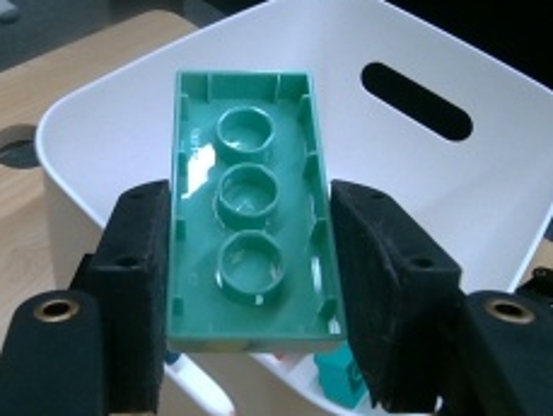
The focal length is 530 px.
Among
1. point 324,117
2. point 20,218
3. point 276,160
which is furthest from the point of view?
point 324,117

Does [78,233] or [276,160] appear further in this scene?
[78,233]

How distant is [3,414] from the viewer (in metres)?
0.048

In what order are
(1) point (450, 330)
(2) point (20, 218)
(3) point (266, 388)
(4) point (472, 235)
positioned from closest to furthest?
(1) point (450, 330) → (3) point (266, 388) → (2) point (20, 218) → (4) point (472, 235)

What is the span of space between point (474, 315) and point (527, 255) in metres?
0.168

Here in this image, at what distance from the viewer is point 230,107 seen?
120mm

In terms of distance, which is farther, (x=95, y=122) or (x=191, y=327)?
(x=95, y=122)

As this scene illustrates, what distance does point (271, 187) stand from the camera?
0.322 ft

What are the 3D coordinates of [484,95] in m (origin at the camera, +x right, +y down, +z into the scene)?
(0.125, -0.069, 0.339)

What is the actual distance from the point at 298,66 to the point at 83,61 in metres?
0.213

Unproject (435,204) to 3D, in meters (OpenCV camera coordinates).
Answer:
(0.111, -0.003, 0.392)

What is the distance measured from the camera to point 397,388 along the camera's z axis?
0.079 metres

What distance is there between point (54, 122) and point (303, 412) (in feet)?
0.467

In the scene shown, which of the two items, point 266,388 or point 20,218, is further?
point 20,218

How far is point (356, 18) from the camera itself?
1.162 feet

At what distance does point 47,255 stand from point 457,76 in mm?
283

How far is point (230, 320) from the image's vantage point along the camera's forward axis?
88 mm

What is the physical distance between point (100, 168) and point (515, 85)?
24.2 cm

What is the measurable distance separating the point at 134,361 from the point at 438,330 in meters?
0.043

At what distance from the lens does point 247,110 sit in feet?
0.361

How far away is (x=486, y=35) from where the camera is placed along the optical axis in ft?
3.795

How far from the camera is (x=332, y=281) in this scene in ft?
0.298

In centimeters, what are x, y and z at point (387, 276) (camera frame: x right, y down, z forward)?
(1.5, 1.0, 7.6)
